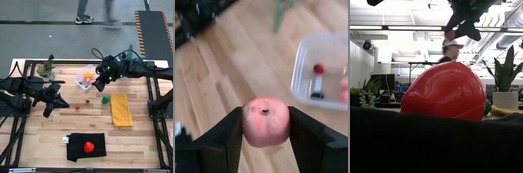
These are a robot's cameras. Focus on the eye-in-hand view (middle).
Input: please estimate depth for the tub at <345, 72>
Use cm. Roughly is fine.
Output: 32
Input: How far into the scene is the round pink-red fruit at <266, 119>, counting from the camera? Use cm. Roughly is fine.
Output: 9
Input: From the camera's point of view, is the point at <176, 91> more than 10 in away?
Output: Yes
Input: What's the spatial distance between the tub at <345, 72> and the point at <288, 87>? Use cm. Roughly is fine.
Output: 12
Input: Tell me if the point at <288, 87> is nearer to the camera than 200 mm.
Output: No
